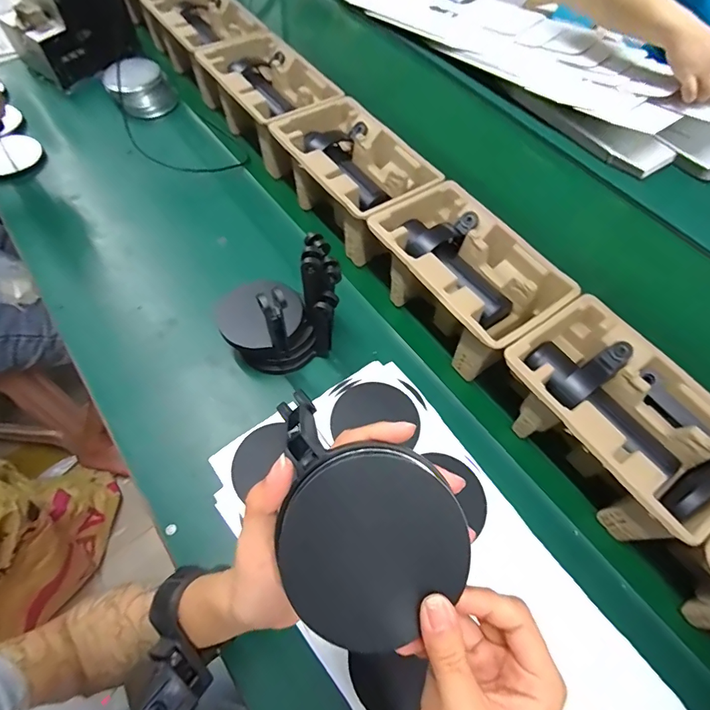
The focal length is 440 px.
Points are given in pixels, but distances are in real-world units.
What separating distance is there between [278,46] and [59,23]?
381 millimetres

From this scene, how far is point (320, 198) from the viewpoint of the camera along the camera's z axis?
65.8cm

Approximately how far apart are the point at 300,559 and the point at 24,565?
786 mm

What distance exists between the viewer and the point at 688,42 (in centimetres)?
72.2

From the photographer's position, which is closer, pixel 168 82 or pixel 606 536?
pixel 606 536

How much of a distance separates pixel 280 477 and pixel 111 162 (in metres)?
0.712

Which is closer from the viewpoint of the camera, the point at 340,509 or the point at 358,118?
the point at 340,509

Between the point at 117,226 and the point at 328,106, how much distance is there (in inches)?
14.23

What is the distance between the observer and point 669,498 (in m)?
0.421

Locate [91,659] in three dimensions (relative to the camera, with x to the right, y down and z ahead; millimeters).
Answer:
(-201, 232, 332)

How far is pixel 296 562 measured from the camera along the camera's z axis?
0.228 m

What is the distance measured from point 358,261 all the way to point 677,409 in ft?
1.367

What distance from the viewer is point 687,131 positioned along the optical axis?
0.733 meters

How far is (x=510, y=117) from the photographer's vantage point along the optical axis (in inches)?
34.79

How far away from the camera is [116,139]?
0.731 metres

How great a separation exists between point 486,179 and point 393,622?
3.264 ft

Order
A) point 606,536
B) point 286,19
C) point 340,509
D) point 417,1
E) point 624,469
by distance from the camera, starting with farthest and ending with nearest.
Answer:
point 286,19 > point 417,1 > point 606,536 > point 624,469 > point 340,509

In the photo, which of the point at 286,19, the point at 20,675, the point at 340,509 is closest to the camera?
the point at 340,509

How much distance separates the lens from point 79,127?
0.758m

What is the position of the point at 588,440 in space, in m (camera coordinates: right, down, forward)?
(0.217, 0.080, 0.405)

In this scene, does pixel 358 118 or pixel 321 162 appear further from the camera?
pixel 358 118

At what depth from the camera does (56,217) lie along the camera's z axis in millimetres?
638

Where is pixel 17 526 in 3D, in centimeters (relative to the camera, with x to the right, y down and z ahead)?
(-52.5, 26.7, 67.9)
